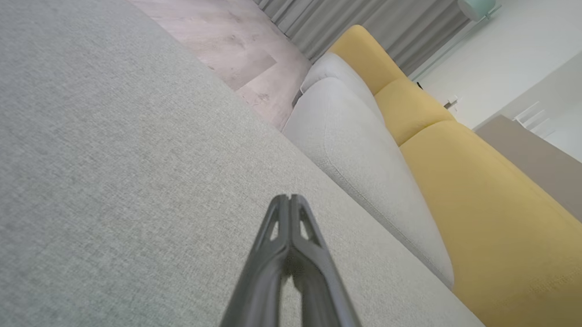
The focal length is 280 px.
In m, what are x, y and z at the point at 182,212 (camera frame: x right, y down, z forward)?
(-0.071, 0.032, 0.181)

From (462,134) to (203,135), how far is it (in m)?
1.429

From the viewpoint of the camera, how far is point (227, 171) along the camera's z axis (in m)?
0.243

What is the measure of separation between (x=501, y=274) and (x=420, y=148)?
2.817 feet

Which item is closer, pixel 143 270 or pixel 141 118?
pixel 143 270

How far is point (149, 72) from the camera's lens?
0.265 metres

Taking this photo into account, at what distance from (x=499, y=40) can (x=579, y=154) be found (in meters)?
1.370

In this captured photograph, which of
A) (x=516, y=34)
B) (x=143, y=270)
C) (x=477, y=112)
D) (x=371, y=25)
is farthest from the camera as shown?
(x=371, y=25)

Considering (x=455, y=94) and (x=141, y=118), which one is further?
(x=455, y=94)

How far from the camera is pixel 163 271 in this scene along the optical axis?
0.148 meters

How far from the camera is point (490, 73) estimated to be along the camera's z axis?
2.106 m

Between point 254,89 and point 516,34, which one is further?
point 516,34

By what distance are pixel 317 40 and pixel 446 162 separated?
2659 mm

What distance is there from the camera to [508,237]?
0.782 metres

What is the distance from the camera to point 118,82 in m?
0.224

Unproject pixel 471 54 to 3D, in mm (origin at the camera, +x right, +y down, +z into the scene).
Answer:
(1618, -987, 2575)

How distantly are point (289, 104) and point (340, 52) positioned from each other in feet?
3.875

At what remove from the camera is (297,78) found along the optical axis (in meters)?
2.441

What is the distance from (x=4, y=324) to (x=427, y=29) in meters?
3.906

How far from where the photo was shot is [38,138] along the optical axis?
0.483ft

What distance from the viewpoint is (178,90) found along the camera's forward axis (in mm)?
278

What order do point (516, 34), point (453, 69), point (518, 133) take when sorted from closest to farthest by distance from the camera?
point (518, 133)
point (516, 34)
point (453, 69)

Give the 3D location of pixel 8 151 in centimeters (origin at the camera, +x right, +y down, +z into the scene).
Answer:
(-14.0, -0.6, 13.2)
